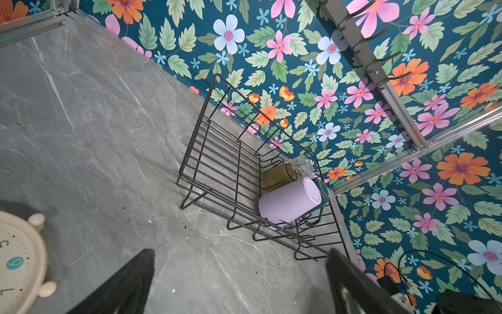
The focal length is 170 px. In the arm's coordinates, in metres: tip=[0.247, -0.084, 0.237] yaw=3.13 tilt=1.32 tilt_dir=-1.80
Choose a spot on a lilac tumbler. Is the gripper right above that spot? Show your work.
Lilac tumbler: at (290, 201)
Where the gripper would land: (124, 309)
Error right in the picture ≈ 0.230 m
Error up in the picture ≈ 0.175 m
Picture right, in the arm's axes = (cos(yaw), sin(yaw)) = (cos(3.13), sin(3.13)) = (-1.000, 0.012)
Picture up, in the arm's axes = (-sin(yaw), cos(yaw)) = (-0.012, -1.000)
Move = error right × picture right + error up × picture up = 0.230 × (-1.000, 0.012) + 0.175 × (-0.012, -1.000) = (-0.232, -0.172) m
New position = tip + move = (0.247, -0.084) + (-0.232, -0.172) = (0.015, -0.256) m
Length of the move = √((-0.232)² + (-0.172)²) = 0.289 m
Lined up (within 0.02 m)? 0.289 ≥ 0.02, so no
